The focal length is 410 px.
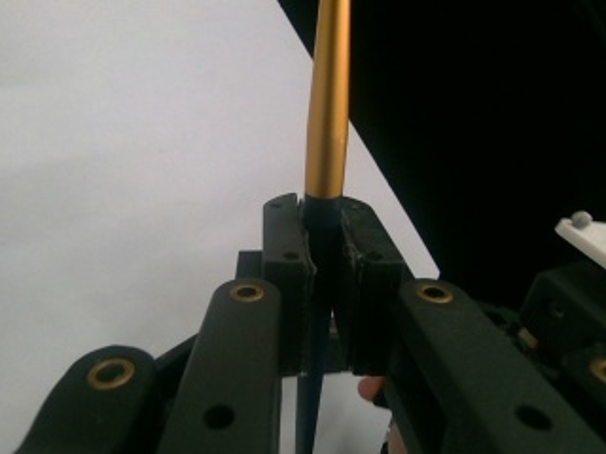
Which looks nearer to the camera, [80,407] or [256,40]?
[80,407]

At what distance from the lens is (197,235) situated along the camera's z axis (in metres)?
0.225

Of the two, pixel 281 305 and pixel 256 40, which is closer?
pixel 281 305

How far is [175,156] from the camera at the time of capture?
0.236m

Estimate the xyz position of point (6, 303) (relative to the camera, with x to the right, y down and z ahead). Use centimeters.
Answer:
(-10.5, 2.7, 13.7)

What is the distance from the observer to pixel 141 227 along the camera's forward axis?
19.6 centimetres

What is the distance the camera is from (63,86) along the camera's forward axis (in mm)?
194

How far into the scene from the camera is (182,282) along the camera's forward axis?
0.666 ft

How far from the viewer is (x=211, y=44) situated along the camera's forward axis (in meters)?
0.319

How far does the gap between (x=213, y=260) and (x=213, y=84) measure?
0.470 ft

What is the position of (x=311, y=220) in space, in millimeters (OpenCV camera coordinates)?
(2, -1, 91)

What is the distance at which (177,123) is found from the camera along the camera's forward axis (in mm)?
248

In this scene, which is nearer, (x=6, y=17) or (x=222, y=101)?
(x=6, y=17)

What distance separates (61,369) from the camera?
0.143 m

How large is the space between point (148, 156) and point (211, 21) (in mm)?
172

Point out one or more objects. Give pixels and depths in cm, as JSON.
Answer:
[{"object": "gold ferrule", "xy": [328, 104], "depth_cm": 8.6}]

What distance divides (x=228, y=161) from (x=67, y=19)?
0.120 meters

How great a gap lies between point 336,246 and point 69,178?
142 mm
